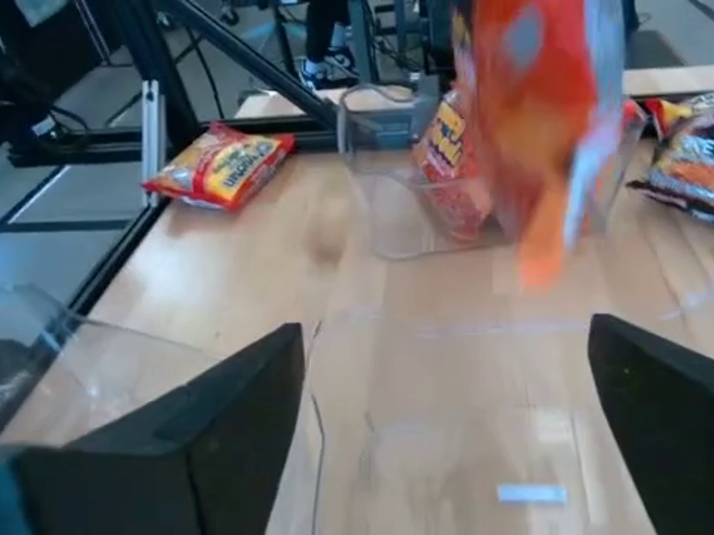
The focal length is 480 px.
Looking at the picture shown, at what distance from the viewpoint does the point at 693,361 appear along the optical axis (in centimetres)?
7.7

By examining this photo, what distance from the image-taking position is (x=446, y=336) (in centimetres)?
38.1

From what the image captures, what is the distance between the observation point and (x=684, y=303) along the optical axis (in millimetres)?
360

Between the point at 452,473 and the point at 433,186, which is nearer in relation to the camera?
the point at 452,473

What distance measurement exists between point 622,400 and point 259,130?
63.4 cm

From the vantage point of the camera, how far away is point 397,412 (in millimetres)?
338

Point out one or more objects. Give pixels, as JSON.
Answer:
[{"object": "carried packet", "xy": [536, 121]}]

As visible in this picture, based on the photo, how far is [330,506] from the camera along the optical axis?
0.981ft

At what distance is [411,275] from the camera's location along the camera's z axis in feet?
1.437

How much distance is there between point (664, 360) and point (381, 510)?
254mm

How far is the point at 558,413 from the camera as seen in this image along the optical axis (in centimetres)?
31.4

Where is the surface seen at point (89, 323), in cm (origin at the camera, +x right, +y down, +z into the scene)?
(-24.7, 5.2, 46.7)

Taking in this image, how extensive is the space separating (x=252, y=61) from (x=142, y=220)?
22.5cm

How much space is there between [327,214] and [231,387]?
0.461 m

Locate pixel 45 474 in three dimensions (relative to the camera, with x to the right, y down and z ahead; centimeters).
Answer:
(-2.5, 1.7, 4.0)

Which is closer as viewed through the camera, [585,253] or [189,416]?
[189,416]

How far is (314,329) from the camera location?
41.1 centimetres

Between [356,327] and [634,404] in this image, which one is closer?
[634,404]
